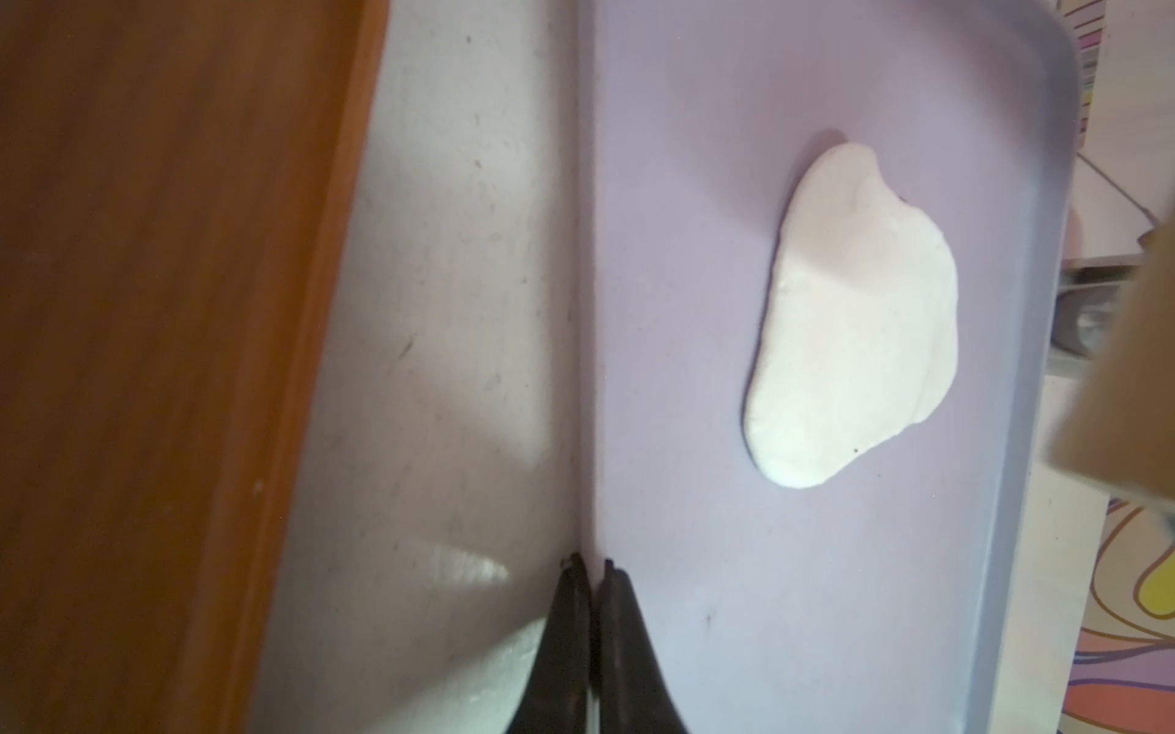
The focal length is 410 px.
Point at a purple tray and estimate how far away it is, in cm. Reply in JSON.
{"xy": [669, 381], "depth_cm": 10.1}
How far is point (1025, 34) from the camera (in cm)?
16.8
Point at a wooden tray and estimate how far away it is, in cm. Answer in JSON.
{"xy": [158, 317], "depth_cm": 5.6}
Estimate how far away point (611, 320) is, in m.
0.092
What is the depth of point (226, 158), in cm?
5.7
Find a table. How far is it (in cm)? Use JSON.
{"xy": [445, 317], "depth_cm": 7.7}
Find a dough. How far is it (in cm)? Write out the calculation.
Location: (850, 317)
Endpoints: (831, 477), (890, 189)
Apparent size = sqrt((890 - 831)**2 + (477 - 189)**2) = 294 px
Actual size ~ 8.9 cm
Depth = focal length * actual size / apparent size = 410 * 8.9 / 294 = 12.4 cm
